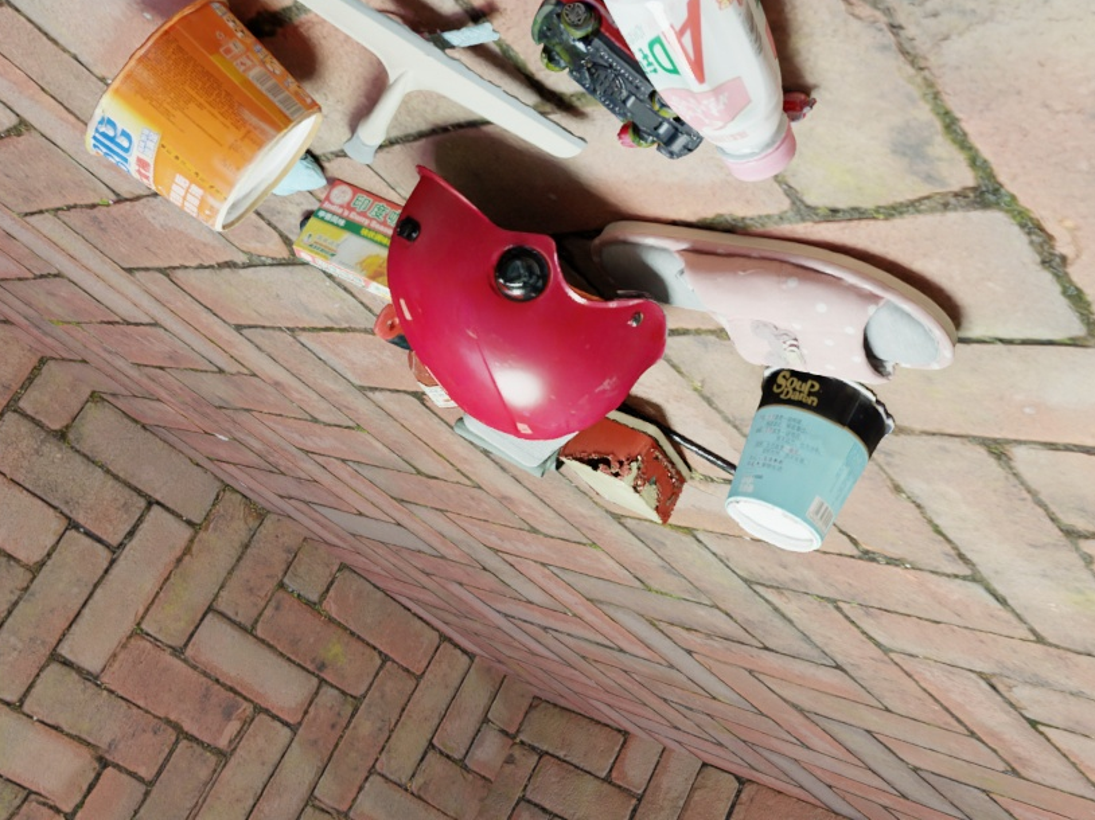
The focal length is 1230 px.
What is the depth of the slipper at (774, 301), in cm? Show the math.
Edges: (603, 273), (955, 335)
True size across the view ≈ 24.9 cm
Apparent size = √((955 − 603)² + (335 − 273)²) = 357 px
Distance = focal length × true size / apparent size = 1230 × 24.9 / 357 = 85.8 cm
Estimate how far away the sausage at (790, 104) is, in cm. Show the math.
Edges: (617, 135), (816, 102)
True size across the view ≈ 12.0 cm
Apparent size = √((816 − 617)² + (135 − 102)²) = 202 px
Distance = focal length × true size / apparent size = 1230 × 12.0 / 202 = 73.1 cm
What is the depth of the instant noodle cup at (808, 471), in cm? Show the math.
Edges: (835, 379), (783, 549)
True size across the view ≈ 14.1 cm
Apparent size = √((835 − 783)² + (549 − 379)²) = 178 px
Distance = focal length × true size / apparent size = 1230 × 14.1 / 178 = 97.4 cm
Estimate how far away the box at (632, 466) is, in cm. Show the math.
Edges: (565, 444), (678, 501)
True size across the view ≈ 12.7 cm
Apparent size = √((678 − 565)² + (501 − 444)²) = 127 px
Distance = focal length × true size / apparent size = 1230 × 12.7 / 127 = 123.0 cm
